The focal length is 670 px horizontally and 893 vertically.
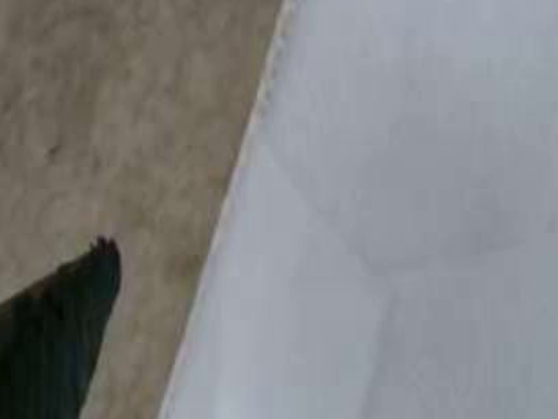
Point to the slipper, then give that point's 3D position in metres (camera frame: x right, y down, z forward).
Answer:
(447, 185), at (0.036, -0.004, 0.141)

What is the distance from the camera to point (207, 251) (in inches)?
6.78

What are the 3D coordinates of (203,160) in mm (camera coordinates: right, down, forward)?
(-19, -9, 178)

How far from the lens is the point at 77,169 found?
0.655 feet

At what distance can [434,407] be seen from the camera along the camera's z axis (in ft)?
0.444

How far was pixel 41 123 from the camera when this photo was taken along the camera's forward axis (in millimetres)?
209

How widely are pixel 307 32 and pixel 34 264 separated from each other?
0.098 meters

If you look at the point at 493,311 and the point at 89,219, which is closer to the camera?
the point at 493,311

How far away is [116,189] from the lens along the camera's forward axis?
7.54 inches

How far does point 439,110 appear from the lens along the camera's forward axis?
0.473 ft

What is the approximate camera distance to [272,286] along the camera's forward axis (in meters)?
0.156

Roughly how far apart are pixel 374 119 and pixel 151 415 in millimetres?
81

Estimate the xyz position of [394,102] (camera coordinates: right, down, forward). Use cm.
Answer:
(2.6, -1.8, 14.9)

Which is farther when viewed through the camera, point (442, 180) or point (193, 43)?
point (193, 43)

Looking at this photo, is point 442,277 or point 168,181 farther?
point 168,181

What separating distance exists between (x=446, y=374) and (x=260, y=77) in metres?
0.074

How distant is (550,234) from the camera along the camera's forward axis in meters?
0.131

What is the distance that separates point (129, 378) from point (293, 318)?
0.053 metres
